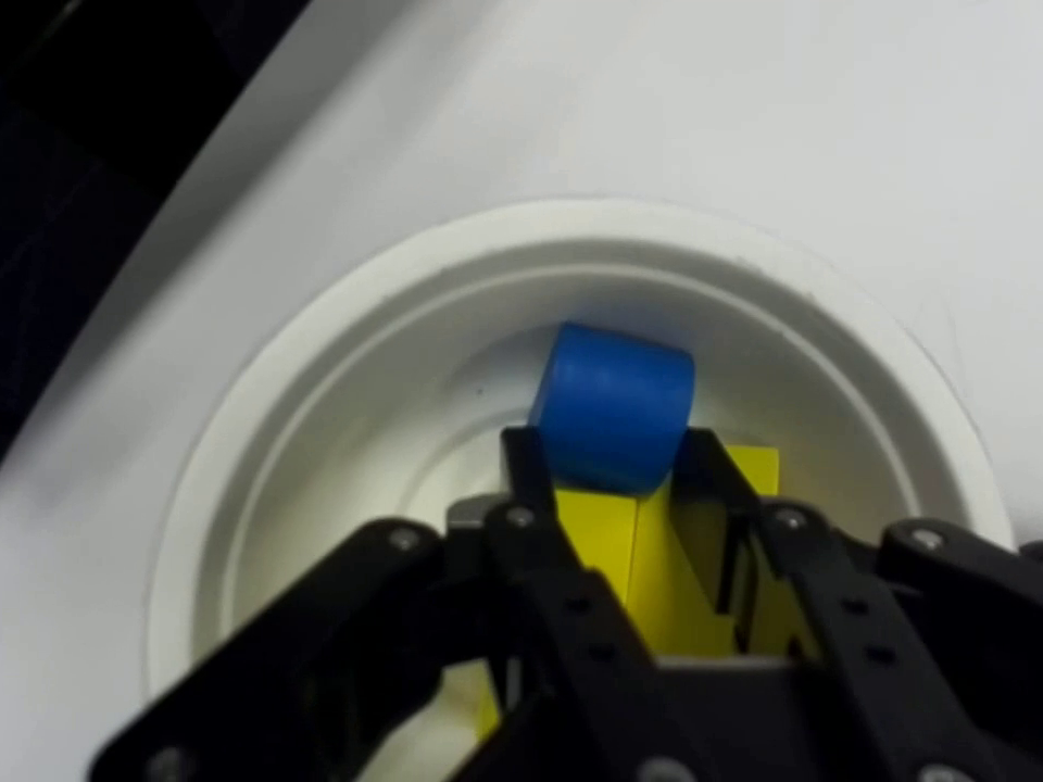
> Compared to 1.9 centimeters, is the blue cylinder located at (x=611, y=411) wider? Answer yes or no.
yes
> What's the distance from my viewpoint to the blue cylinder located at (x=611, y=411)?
about 16.3 centimeters
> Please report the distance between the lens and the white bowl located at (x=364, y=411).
about 16.5 centimeters
